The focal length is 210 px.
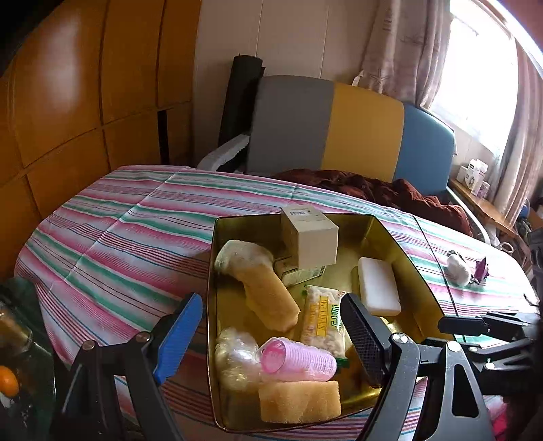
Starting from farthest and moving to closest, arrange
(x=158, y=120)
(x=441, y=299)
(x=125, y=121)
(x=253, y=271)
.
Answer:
1. (x=158, y=120)
2. (x=125, y=121)
3. (x=441, y=299)
4. (x=253, y=271)

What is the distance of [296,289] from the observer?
276mm

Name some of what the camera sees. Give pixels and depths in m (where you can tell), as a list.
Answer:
- gold tin tray (384,237): 0.317 m
- white block (378,285): 0.262 m
- white cotton puff (458,270)
- beige box (311,237): 0.236 m
- pink hair roller (299,363): 0.140 m
- snack packet (324,322): 0.209 m

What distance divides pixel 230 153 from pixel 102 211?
0.552 m

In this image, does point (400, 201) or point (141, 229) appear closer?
point (141, 229)

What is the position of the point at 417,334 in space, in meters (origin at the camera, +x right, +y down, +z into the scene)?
(0.210, 0.138, 0.217)

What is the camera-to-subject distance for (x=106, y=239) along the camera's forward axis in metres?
0.309

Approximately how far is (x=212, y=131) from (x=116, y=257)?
1.246 m

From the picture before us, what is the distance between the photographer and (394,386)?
0.045 m

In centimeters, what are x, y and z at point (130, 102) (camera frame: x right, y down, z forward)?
(-62.9, -60.5, 62.8)

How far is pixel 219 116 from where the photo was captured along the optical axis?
1191 mm

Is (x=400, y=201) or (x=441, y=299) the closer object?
(x=441, y=299)

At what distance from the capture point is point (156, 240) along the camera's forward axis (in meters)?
0.326

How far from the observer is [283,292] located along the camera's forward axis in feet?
0.650

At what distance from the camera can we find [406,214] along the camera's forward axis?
0.481 metres

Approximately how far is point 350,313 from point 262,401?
9.7 cm

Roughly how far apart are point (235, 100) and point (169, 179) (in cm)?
73.7

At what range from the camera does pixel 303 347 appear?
155 millimetres
